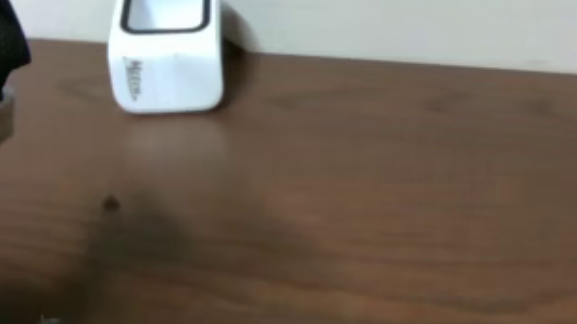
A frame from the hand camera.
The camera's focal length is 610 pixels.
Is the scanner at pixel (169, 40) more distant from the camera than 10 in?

Yep

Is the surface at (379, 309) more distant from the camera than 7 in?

Yep

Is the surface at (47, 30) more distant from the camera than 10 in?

Yep

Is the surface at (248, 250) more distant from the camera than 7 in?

Yep

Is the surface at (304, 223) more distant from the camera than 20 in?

Nope

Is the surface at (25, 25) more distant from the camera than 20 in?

Yep

